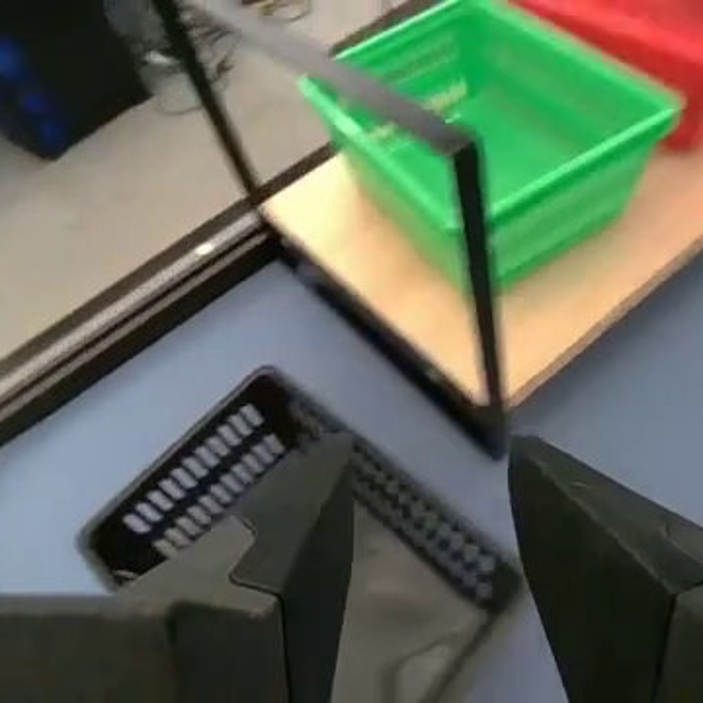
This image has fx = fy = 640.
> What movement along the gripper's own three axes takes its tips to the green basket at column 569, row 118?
3.4 in right, 2.4 in up and 9.3 in forward, relative to the hand.
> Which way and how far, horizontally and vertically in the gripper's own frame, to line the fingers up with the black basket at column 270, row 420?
In the gripper's frame, pointing the fingers straight at the black basket at column 270, row 420 calls for a shift of 2.3 in left and 3.0 in down.
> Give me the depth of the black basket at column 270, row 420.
That's 11.8 in.
